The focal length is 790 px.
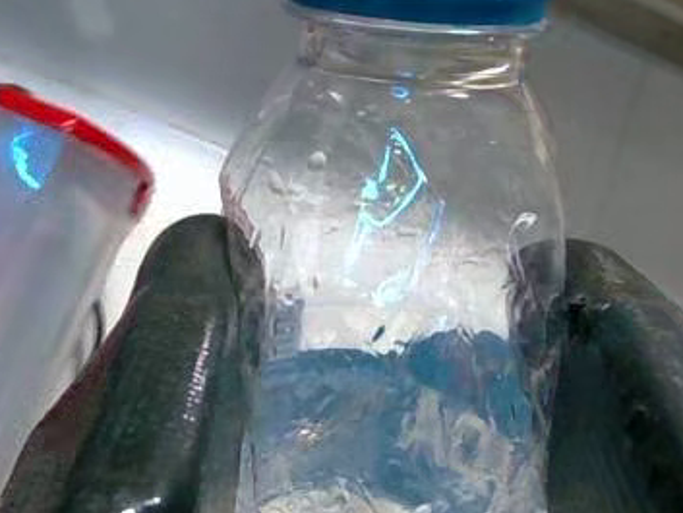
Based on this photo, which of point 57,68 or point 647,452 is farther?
point 57,68

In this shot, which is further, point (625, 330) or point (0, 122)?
point (0, 122)

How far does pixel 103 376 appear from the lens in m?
0.07

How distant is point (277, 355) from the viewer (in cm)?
8.8

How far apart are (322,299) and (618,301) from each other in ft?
0.10

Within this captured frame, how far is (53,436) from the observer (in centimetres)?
6.1

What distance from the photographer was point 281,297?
0.285 feet

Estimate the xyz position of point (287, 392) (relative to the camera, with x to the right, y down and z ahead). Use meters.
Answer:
(-0.006, 0.015, 0.089)

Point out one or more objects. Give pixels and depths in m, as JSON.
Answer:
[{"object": "bottle", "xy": [395, 320], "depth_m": 0.086}]

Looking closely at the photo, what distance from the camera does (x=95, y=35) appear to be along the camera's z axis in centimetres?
61.1

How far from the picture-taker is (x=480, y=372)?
8.7 centimetres

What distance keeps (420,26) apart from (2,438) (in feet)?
1.33

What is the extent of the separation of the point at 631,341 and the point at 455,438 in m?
0.02

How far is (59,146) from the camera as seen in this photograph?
1.289 feet

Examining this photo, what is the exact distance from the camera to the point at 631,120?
0.70 meters

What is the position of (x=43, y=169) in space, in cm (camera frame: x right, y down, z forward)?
(-15.1, -4.4, 39.2)

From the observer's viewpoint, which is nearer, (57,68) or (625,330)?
(625,330)
